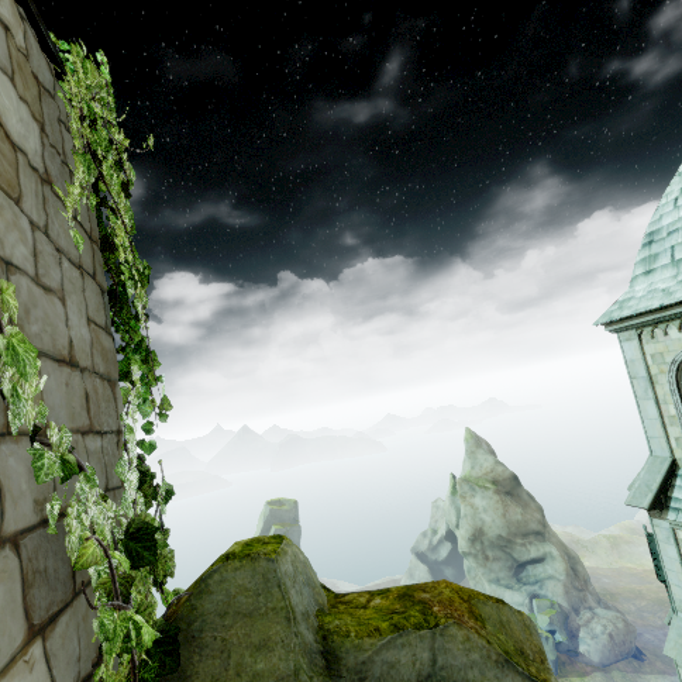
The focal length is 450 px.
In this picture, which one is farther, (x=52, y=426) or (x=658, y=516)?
(x=658, y=516)

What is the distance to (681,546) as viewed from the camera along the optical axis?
14.9 metres

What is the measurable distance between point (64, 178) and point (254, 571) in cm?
267

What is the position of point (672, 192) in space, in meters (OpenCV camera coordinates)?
(10.89, -4.87, 16.02)

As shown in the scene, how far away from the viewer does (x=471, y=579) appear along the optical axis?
67459 millimetres

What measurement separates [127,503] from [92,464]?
0.29 metres

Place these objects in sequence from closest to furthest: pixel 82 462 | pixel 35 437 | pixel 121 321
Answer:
pixel 35 437 → pixel 82 462 → pixel 121 321

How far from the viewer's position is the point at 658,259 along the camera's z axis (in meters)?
15.8

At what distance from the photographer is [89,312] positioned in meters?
2.80

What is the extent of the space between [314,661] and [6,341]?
6.95 feet

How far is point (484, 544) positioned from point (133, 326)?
239ft

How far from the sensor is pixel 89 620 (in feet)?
6.34

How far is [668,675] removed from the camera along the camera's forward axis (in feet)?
180

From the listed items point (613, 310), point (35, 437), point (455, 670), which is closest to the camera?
point (35, 437)

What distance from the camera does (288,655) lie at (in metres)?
2.18

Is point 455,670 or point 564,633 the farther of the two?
point 564,633

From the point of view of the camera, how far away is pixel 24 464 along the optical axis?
5.32ft

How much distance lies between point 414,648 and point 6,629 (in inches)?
76.0

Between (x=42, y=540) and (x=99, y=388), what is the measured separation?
48.1 inches

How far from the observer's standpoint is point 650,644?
59.7 meters

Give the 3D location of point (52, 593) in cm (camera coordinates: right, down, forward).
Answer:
(-113, 99, 164)

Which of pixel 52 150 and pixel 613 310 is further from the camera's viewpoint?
pixel 613 310

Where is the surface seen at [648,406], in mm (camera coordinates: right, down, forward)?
(10372, 2290, 16085)
